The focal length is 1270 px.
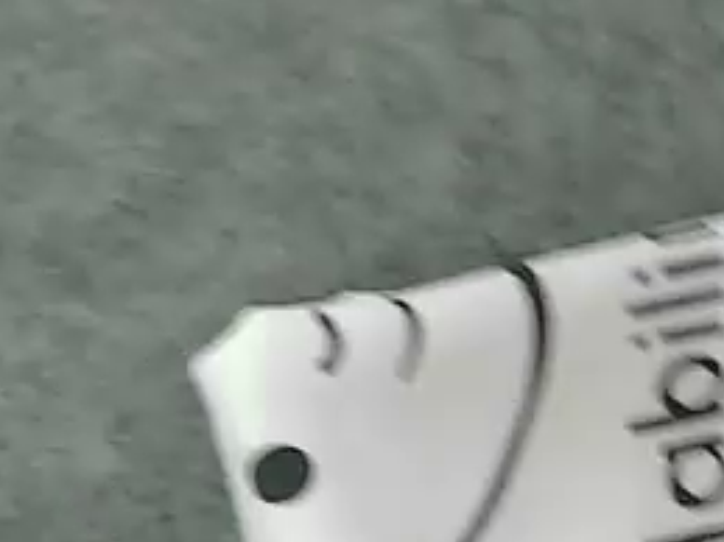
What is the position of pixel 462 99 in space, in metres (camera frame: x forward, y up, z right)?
(0.256, 0.033, 0.019)

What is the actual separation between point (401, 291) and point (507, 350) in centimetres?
2.2

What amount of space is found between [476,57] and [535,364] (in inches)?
2.43

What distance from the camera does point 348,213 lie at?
0.808 feet

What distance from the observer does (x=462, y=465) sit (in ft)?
0.773

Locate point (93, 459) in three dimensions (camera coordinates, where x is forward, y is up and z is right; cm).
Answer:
(22.6, -3.4, -4.9)

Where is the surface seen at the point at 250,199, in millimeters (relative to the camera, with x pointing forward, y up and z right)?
(242, 14, -21)

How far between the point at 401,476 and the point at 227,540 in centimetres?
3.4

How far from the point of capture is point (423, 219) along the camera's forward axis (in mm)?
249

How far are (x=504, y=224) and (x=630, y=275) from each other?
25 mm

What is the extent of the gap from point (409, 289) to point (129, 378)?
5.6 cm

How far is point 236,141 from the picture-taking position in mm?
244

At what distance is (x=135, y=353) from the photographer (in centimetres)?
23.2

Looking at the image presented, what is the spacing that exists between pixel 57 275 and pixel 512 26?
102 millimetres

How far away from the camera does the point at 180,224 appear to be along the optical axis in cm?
23.8

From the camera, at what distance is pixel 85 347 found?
0.230m

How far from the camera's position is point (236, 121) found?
24.4 centimetres

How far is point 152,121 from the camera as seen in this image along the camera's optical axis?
0.790ft
